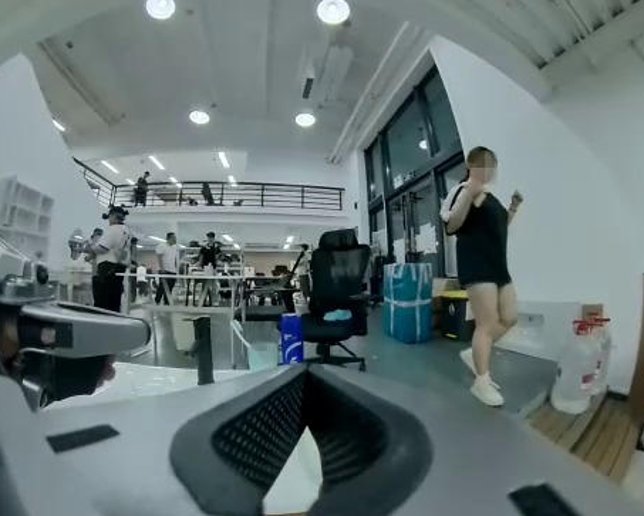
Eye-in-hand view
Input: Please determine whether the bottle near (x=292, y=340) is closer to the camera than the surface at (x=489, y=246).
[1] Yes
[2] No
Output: 1
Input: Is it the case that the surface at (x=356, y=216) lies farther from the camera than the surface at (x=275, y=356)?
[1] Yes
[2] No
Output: 1
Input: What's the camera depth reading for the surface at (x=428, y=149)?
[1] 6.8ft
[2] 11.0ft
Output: 2
